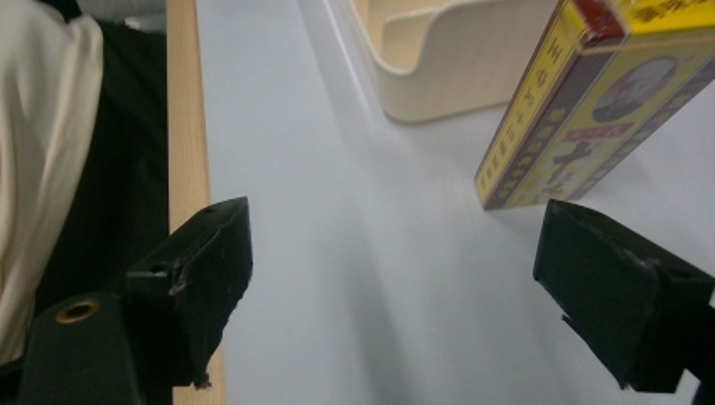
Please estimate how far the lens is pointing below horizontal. 62 deg
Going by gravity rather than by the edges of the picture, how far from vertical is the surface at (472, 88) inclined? 6 deg
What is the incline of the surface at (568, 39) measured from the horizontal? 87 deg
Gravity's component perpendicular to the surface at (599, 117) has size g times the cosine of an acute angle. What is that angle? 89 deg
